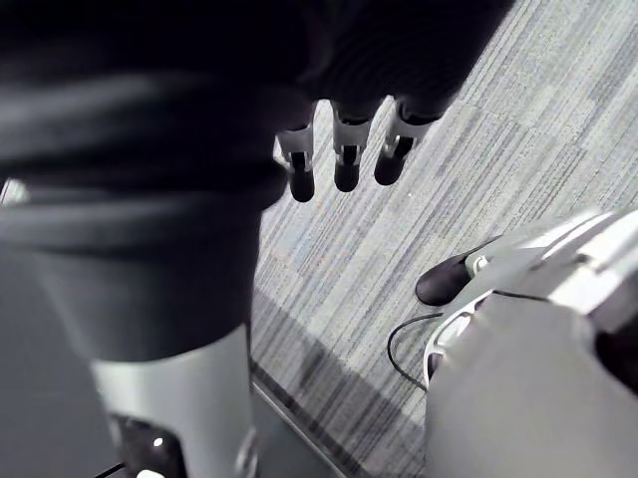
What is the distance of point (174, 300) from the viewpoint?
59mm

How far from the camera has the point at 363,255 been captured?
646 mm

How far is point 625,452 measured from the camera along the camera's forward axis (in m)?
0.078

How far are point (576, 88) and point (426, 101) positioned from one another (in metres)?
0.661

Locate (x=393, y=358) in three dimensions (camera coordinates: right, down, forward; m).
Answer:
(0.163, 0.216, 0.605)

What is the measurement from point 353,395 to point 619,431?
60.6cm

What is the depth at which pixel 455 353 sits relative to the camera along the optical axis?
170 millimetres

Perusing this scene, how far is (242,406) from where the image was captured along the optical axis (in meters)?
0.080

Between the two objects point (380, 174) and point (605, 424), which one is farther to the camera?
point (380, 174)

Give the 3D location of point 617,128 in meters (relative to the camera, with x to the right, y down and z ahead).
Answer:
(0.526, -0.213, 0.506)

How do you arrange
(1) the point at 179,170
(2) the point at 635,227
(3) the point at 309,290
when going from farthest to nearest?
(3) the point at 309,290 → (2) the point at 635,227 → (1) the point at 179,170

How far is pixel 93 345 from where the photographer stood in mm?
61

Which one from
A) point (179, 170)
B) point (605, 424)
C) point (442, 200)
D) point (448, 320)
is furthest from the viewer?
point (442, 200)

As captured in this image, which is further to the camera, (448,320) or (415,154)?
(415,154)

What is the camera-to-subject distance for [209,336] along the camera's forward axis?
6.6cm

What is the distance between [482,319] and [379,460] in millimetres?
569

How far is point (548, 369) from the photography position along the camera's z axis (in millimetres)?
115

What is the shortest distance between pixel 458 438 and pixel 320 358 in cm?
56.7

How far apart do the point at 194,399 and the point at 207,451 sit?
0.048 feet

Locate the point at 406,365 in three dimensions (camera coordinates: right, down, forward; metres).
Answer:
(0.186, 0.226, 0.594)

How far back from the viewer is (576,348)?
11.3 cm

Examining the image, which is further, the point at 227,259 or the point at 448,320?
the point at 448,320

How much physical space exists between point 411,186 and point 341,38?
1.960ft
